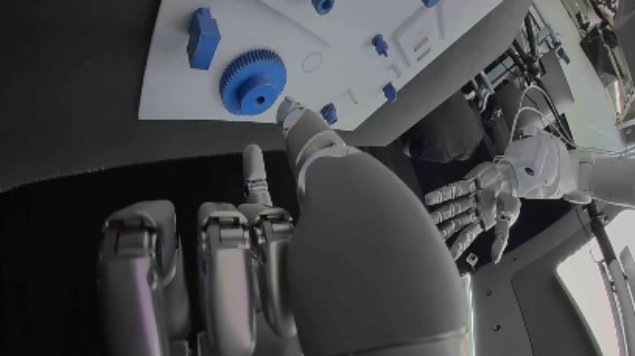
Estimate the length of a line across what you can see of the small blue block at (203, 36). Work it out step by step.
Physical size ≈ 3.0 cm
Edges: (203, 8), (203, 69)
Size in the image = 69 − 8 = 61 px
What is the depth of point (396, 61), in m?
0.26
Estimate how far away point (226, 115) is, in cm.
18.8
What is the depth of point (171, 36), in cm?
10.0
